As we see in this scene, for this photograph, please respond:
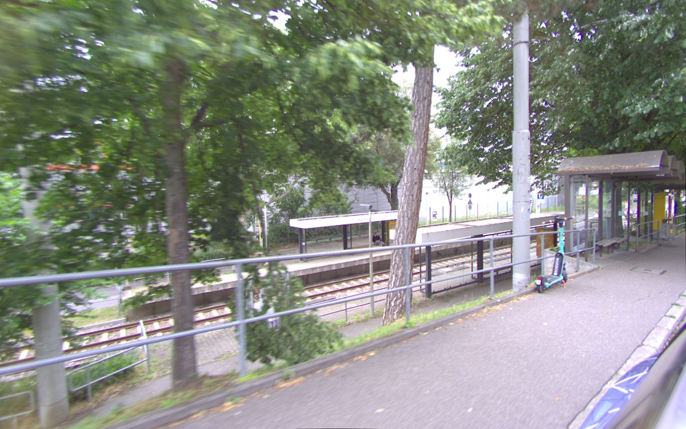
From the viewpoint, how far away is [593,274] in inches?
292

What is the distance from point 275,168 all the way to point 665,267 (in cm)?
976

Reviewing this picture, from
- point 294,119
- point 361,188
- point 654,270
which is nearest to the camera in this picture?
point 294,119

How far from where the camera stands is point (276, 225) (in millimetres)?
34714

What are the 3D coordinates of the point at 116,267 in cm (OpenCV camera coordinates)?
(-253, 62, 404)

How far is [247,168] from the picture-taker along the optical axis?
12.0 feet

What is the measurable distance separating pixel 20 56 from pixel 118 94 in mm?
1253

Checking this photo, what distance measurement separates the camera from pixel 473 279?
17.4 metres

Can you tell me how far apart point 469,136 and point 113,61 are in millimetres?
16421

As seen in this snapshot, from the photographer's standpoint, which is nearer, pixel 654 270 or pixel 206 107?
pixel 206 107

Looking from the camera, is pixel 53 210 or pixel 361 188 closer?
pixel 53 210

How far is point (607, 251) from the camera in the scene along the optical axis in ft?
35.4

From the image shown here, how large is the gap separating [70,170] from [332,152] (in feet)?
9.60

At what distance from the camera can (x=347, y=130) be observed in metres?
3.99

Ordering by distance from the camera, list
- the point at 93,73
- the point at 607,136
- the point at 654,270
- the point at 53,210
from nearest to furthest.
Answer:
the point at 93,73 → the point at 53,210 → the point at 654,270 → the point at 607,136

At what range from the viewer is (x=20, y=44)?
1.80 metres

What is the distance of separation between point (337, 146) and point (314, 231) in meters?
32.4

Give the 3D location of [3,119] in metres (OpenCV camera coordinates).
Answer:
(-2.56, -0.67, 2.71)

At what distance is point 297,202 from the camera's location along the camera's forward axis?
1582 inches

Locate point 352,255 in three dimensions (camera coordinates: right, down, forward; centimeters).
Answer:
(101, 300, 2476)

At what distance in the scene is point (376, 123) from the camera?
11.4 feet

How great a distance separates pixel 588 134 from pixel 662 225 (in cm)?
673

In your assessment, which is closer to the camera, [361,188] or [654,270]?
[654,270]
